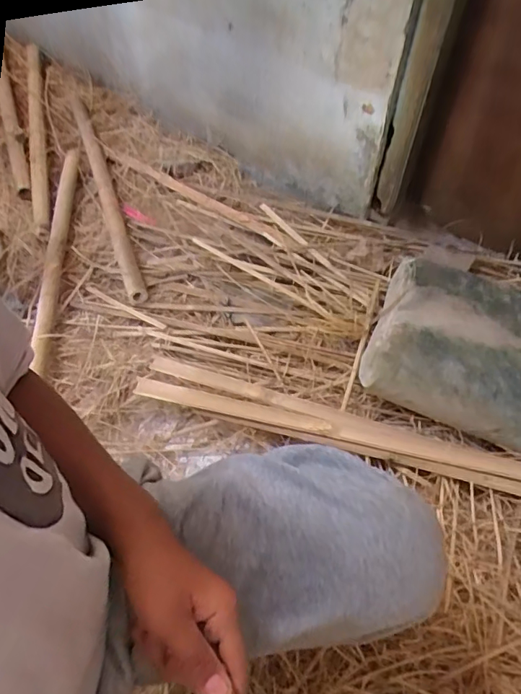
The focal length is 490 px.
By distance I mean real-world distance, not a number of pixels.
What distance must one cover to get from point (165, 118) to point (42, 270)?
20.86 inches

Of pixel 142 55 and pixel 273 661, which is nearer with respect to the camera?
pixel 273 661

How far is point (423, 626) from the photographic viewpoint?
25.33 inches

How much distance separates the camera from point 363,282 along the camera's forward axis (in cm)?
105.3

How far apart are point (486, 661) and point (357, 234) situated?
0.819 m

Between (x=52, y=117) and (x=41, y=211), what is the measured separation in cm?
32.8

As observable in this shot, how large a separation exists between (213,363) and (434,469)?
0.439m

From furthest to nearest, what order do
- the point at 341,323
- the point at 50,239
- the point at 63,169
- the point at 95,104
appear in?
the point at 95,104, the point at 63,169, the point at 50,239, the point at 341,323

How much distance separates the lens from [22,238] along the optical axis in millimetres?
1104

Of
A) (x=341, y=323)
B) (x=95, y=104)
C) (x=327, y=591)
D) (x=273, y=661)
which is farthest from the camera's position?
(x=95, y=104)

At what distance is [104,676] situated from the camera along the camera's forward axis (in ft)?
1.313

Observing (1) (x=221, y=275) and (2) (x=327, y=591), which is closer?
(2) (x=327, y=591)

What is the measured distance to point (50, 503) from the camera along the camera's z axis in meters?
0.283

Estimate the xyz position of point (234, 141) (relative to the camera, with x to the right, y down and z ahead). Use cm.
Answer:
(-6.5, -50.6, 120.0)

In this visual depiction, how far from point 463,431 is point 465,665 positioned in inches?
14.08

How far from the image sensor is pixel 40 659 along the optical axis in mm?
271

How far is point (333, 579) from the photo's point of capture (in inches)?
15.14

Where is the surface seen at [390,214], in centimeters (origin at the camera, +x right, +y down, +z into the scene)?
(29.7, -30.2, 111.3)

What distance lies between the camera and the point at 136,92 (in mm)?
1289

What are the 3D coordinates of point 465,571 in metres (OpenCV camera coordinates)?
(0.294, 0.322, 0.701)

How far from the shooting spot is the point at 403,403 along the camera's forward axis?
87.0cm

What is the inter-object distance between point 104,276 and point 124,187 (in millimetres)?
272
